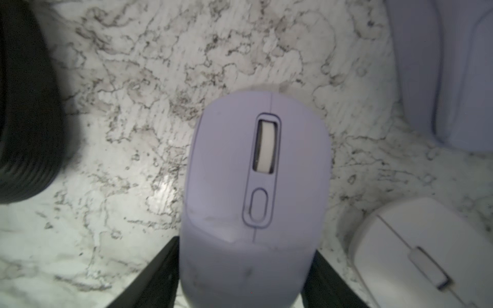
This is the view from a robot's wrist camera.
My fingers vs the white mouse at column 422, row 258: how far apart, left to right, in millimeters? Right 78 millimeters
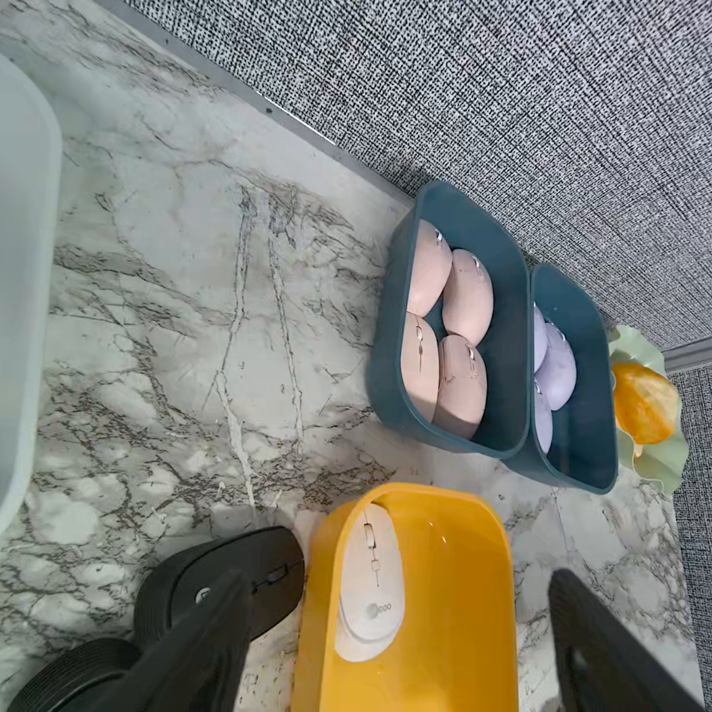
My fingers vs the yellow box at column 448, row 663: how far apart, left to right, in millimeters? Right 46 millimeters
